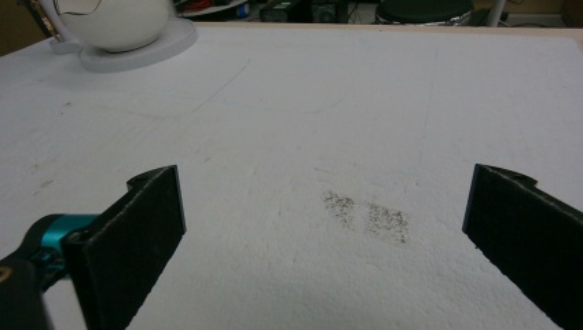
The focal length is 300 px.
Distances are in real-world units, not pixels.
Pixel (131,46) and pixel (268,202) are 0.337 metres apart.
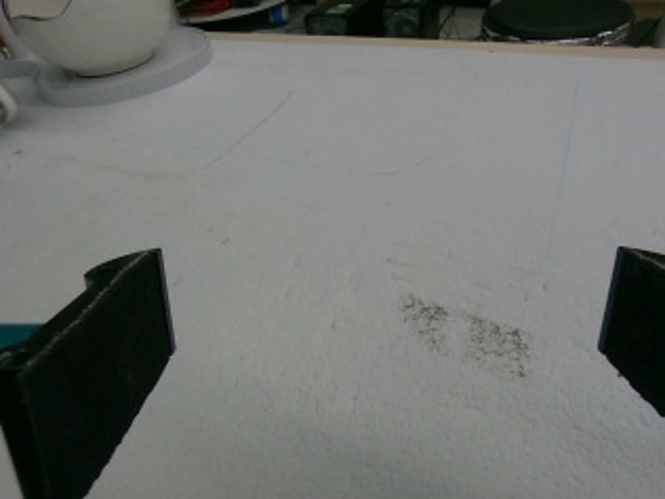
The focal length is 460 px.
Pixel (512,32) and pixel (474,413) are 1.058 metres apart.
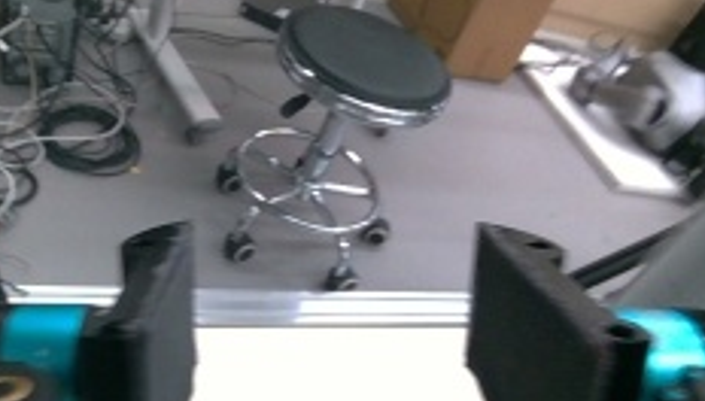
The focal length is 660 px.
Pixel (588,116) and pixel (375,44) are 1.468 metres apart.
